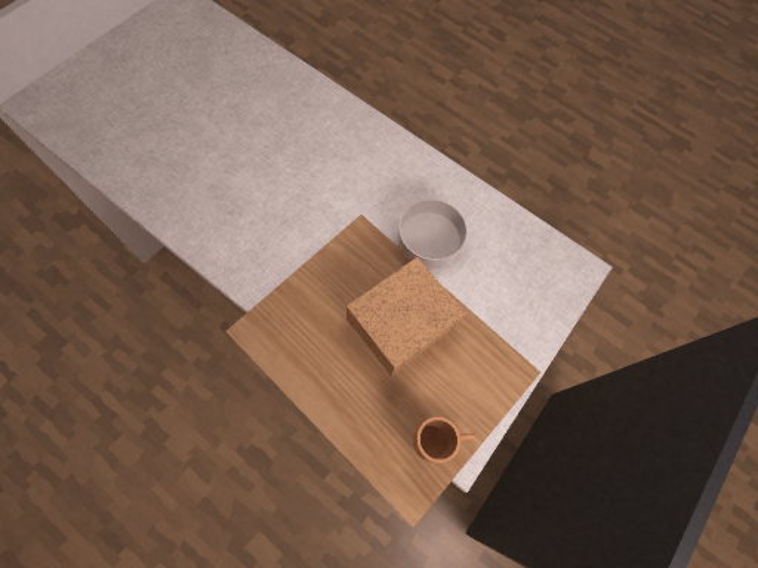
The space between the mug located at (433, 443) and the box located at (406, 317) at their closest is 10.0 cm.
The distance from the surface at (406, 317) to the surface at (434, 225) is 25.0 cm.
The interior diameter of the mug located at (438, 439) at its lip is 6.1 cm.
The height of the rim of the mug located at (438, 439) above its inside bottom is 7.6 cm.
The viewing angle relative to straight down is 22°.
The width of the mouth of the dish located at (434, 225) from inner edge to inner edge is 13.3 cm.
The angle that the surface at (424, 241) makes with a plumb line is 90°.
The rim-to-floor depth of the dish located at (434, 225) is 4.5 cm.
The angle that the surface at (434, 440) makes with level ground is 0°.
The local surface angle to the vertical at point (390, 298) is 90°.
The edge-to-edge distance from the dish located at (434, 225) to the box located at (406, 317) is 1.6 cm.
